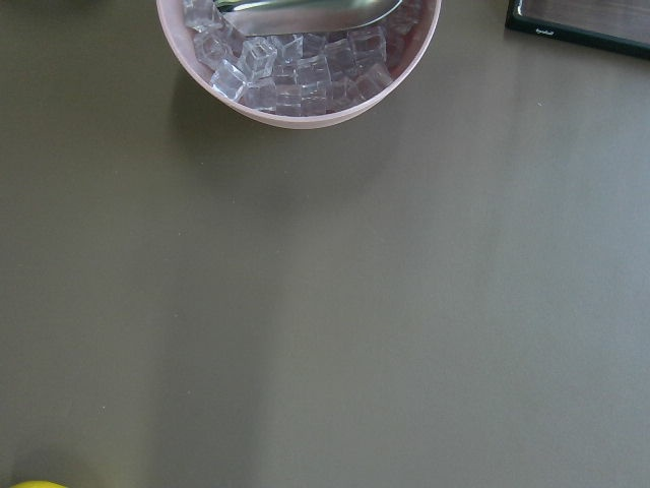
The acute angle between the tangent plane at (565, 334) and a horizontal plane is 0 degrees.
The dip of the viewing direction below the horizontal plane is 85 degrees.
